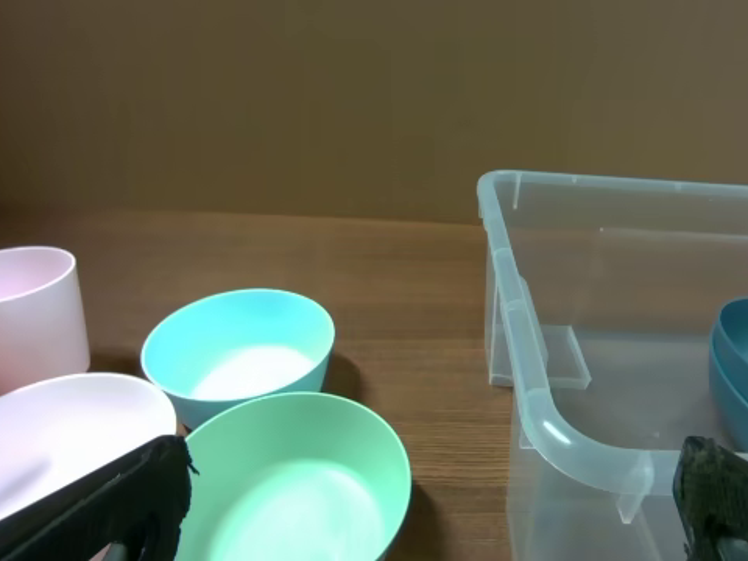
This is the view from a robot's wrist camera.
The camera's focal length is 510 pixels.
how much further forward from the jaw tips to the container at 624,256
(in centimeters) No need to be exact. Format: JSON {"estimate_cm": 29}
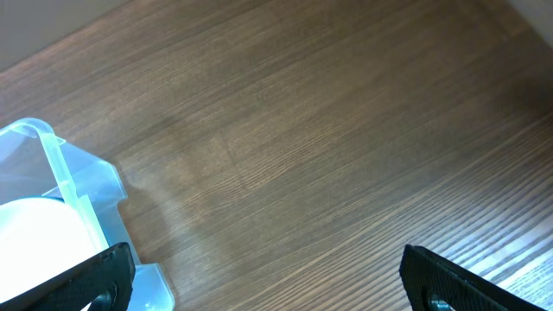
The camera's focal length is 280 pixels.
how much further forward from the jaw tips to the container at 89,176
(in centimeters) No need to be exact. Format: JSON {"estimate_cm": 22}
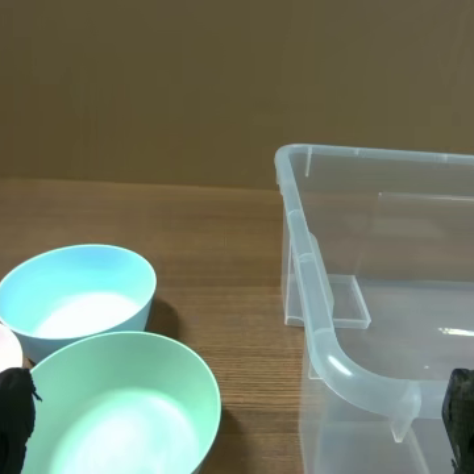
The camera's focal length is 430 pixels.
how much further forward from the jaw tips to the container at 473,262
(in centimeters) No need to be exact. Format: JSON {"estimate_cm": 30}
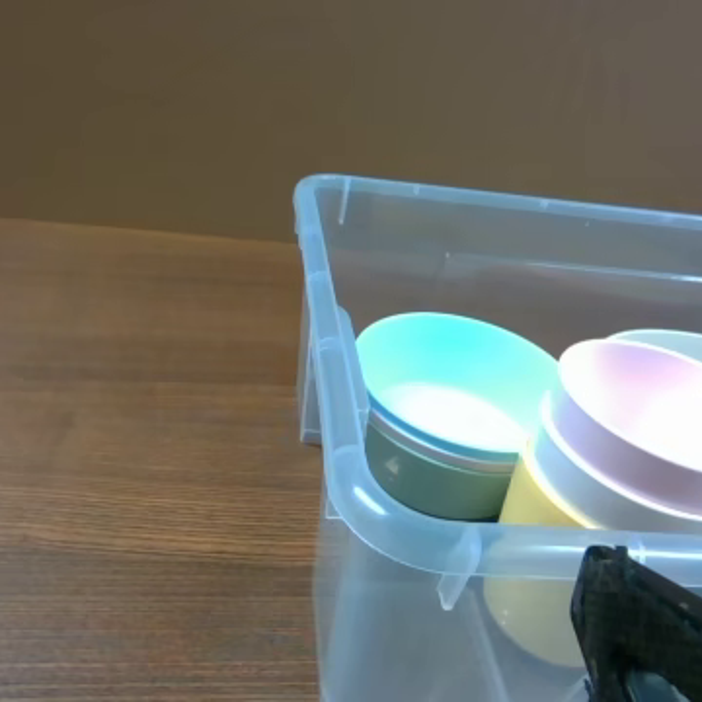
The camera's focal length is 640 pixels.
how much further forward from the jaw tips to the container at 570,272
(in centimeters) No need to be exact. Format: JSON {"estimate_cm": 31}
